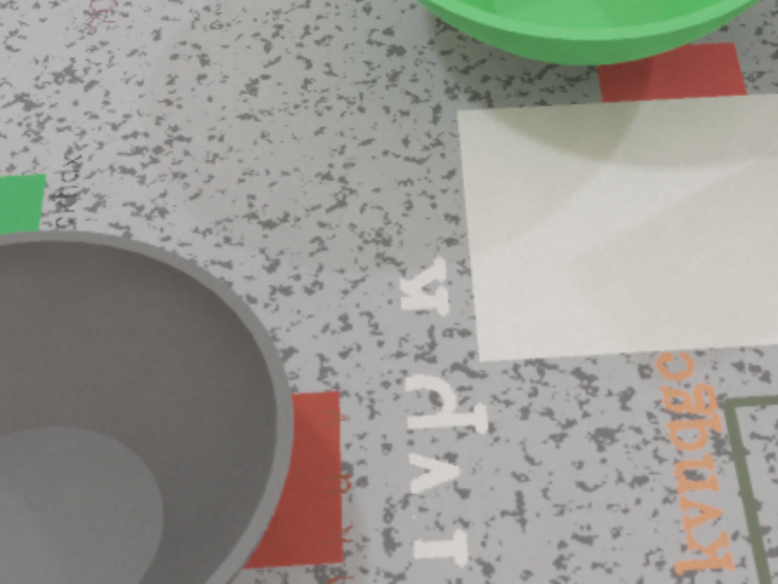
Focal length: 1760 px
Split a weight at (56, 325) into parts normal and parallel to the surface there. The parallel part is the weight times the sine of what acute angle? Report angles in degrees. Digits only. 47
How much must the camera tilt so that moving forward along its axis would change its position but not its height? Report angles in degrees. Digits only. 49
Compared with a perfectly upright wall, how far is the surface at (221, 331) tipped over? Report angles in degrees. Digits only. 29
